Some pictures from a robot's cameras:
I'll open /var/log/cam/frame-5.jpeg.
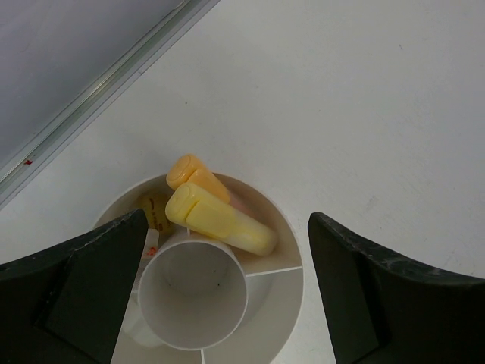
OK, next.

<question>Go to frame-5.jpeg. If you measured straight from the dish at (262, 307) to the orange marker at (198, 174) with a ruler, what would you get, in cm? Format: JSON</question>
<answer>{"estimate_cm": 14.2}</answer>
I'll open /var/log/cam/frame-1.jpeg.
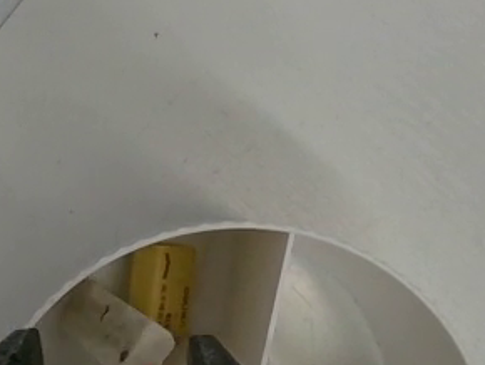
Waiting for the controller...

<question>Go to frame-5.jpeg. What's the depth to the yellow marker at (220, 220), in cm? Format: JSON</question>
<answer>{"estimate_cm": 17.7}</answer>
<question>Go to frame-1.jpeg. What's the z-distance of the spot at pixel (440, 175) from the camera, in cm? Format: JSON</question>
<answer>{"estimate_cm": 29.1}</answer>
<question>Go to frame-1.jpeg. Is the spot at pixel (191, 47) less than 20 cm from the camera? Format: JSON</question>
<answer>{"estimate": false}</answer>
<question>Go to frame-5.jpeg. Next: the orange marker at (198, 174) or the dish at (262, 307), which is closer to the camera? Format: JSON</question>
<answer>{"estimate": "orange marker"}</answer>
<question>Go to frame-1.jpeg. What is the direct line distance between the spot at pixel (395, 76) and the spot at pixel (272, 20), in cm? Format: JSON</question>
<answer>{"estimate_cm": 5.6}</answer>
